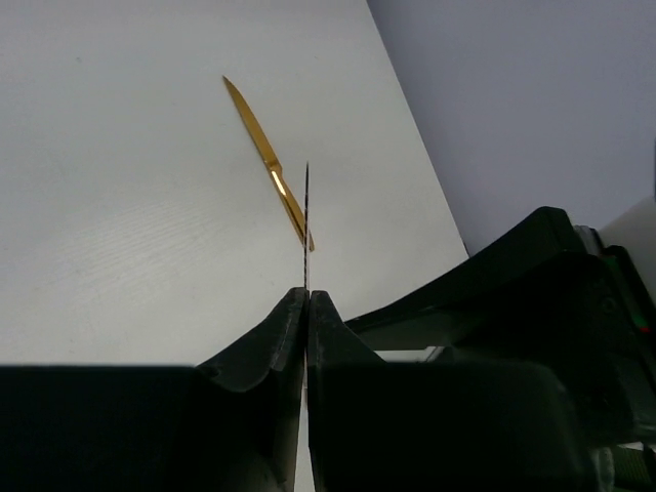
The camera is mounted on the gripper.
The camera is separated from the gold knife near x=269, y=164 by 0.45 metres.
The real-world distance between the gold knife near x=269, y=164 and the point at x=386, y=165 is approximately 0.22 metres.
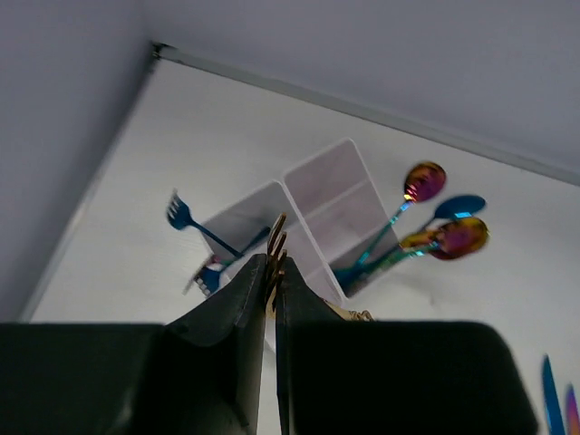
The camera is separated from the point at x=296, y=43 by 0.50 metres.
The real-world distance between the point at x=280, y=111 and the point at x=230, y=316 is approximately 0.50 metres.
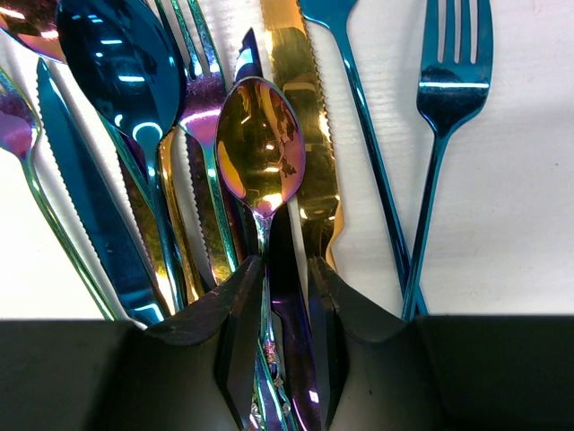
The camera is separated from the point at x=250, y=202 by 0.14 metres.
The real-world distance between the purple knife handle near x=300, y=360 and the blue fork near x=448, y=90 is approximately 0.13 metres.
